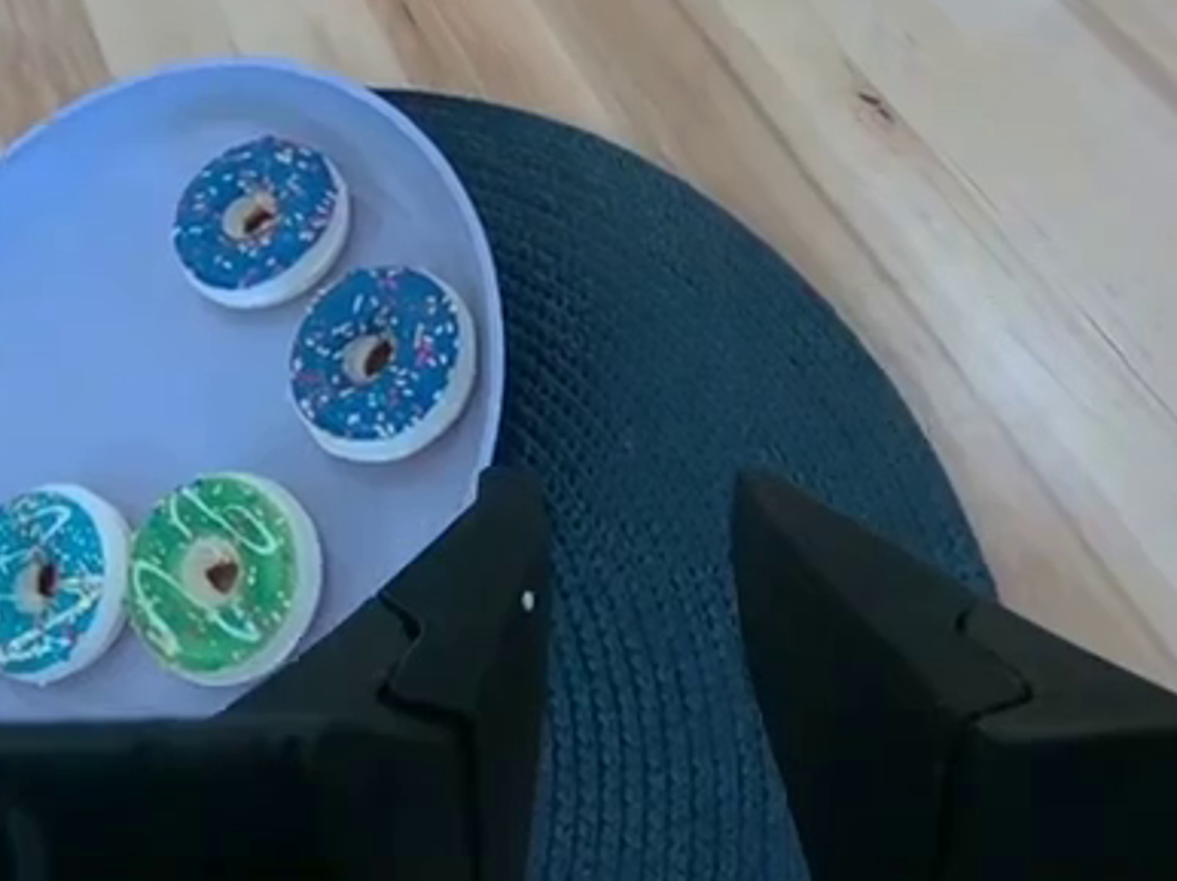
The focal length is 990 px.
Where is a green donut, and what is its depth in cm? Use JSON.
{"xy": [227, 565], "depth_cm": 23.3}
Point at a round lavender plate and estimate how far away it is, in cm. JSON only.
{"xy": [50, 367], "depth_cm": 28.4}
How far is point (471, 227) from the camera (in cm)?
23.9
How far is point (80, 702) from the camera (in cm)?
24.3
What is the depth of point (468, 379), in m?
0.23
